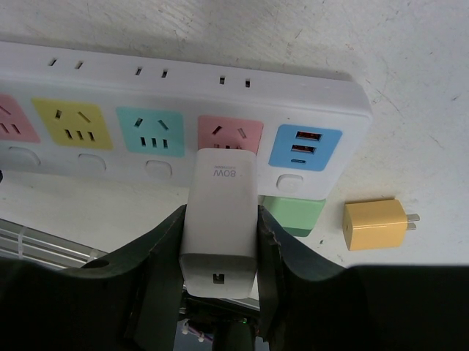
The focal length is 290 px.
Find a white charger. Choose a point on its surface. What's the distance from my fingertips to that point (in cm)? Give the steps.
Where the fingertips would meet: at (222, 211), depth ≈ 14.9 cm
White charger: at (220, 219), depth ≈ 11.9 cm
Forward = object depth - fingertip depth = 11.9 - 14.9 = -3.0 cm
Right of the fingertips ≈ 0.0 cm
Down from the fingertips ≈ 0.0 cm
Straight-line distance = sqrt(forward^2 + right^2 + down^2) = sqrt((-3.0)^2 + 0.0^2 + 0.0^2) = 3.0 cm
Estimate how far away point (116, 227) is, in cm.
28.3
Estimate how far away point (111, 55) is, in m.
0.15
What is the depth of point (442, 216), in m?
0.26
